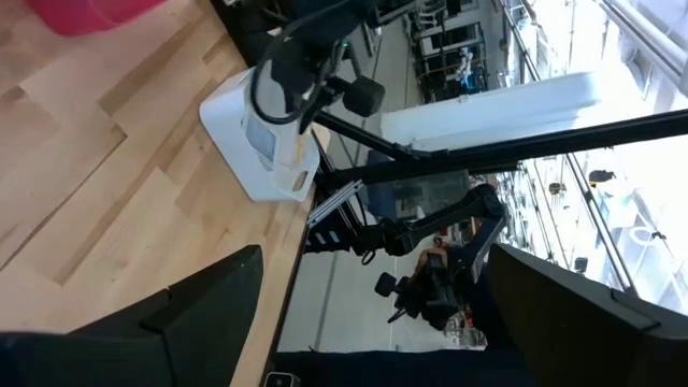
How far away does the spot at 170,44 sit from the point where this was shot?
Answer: I'd estimate 44.2 centimetres.
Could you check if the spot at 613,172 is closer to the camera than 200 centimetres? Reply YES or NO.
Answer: NO
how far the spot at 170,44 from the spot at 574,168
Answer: I'd say 472.4 centimetres.
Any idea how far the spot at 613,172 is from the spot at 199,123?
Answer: Close to 464.2 centimetres.
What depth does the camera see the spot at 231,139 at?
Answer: About 48.3 centimetres from the camera.
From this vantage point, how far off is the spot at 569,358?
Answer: Around 7.4 centimetres.
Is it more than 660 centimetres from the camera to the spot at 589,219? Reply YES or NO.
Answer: NO
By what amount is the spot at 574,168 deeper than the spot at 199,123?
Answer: Roughly 365.7 centimetres.
